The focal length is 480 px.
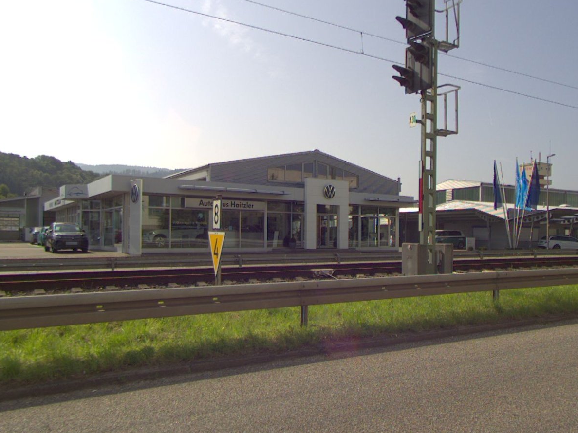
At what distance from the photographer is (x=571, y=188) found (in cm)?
7464

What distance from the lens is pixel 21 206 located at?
53.9 meters

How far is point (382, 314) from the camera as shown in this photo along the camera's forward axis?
22.6 ft

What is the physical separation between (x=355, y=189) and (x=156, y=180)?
14318mm

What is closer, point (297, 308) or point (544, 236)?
point (297, 308)

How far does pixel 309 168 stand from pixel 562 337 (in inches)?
1064

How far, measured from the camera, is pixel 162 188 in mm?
26283

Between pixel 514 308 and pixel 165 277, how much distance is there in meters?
6.63

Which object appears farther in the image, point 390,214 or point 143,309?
point 390,214

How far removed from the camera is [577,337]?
6747 millimetres

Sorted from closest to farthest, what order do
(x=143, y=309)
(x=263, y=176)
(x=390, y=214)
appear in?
(x=143, y=309), (x=263, y=176), (x=390, y=214)

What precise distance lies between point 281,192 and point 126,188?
956 centimetres

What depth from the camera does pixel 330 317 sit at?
22.8 ft

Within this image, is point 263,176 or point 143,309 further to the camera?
point 263,176

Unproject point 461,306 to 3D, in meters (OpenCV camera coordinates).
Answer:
(2.72, 1.37, 7.63)

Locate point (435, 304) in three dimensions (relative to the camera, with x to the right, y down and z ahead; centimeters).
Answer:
(231, 133, 761)

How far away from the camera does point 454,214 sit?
50.8 m

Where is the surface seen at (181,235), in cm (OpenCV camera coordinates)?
(-645, 109, 2845)

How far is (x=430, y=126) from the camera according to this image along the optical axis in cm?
1086

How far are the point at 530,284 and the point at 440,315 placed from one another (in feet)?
13.9

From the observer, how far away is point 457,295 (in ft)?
28.3

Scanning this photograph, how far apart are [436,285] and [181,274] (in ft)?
17.4

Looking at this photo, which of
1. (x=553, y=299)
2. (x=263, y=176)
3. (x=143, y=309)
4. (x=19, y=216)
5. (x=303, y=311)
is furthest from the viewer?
(x=19, y=216)
